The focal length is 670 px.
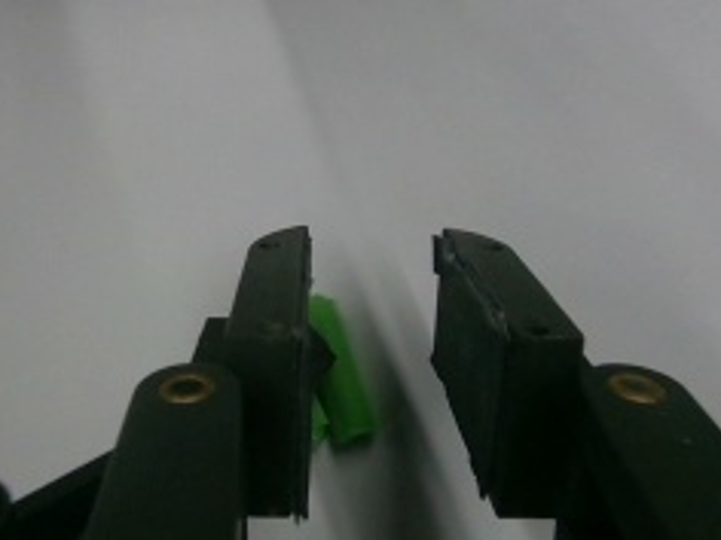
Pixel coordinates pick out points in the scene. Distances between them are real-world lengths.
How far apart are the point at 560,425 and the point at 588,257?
2.26 inches

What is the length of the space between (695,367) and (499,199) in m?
0.044

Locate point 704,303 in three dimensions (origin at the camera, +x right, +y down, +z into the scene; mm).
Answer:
(60, 6, 120)

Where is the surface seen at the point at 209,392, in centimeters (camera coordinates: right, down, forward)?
(-1.5, 1.2, 6.6)

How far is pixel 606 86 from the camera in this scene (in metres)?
0.140

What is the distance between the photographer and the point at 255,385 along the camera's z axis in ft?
0.230

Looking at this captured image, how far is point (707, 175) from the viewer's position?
0.428ft

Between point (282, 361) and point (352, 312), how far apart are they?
0.166 feet

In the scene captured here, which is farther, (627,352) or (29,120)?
(29,120)

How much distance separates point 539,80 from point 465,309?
0.252 feet

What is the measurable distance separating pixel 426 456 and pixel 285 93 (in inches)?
3.14

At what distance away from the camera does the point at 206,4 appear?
153 mm

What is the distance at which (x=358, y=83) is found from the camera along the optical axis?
142 millimetres

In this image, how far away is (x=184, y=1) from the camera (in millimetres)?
154

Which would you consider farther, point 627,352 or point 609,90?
point 609,90

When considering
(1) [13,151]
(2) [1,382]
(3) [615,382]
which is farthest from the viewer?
(1) [13,151]

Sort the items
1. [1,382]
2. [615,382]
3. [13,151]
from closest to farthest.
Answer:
[615,382] → [1,382] → [13,151]

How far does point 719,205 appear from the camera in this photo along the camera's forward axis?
5.03 inches

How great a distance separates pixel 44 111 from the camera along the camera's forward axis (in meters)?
0.141

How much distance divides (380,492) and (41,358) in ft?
0.213

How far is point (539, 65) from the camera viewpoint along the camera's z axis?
0.143 meters

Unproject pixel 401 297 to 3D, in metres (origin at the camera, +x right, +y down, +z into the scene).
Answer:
(0.007, 0.005, 0.121)

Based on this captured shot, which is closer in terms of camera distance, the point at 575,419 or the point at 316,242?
the point at 575,419
